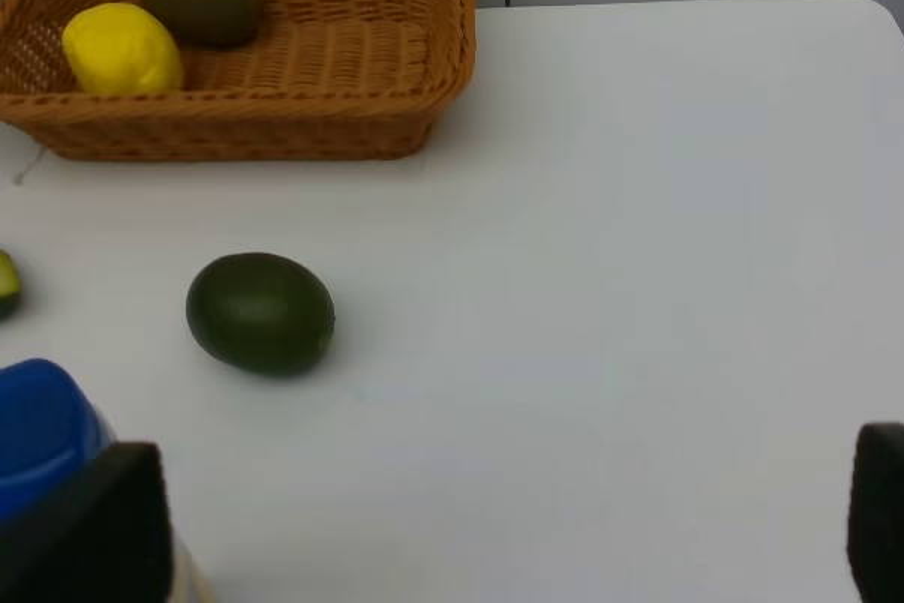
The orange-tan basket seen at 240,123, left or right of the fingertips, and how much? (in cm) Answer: Roughly 12.8 centimeters to the left for the orange-tan basket seen at 240,123.
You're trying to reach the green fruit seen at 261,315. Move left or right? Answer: Left.
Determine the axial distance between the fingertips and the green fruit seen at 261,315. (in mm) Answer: About 284 millimeters along the axis.
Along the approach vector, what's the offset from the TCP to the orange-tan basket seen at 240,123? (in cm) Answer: Close to 41.4 centimeters.
